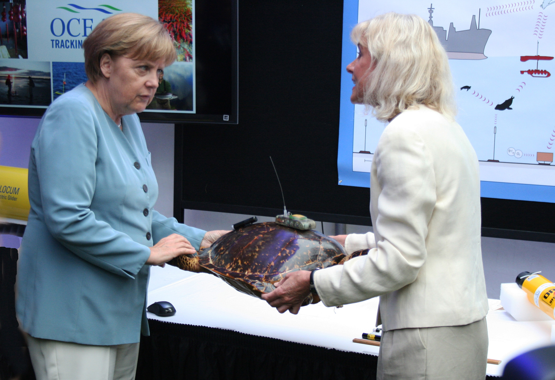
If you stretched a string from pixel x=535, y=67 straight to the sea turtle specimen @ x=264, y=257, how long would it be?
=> 1.4 metres.
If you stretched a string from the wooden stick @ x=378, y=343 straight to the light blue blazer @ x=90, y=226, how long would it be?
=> 0.9 metres.
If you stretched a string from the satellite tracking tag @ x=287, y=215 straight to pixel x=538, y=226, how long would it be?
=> 1.2 metres.
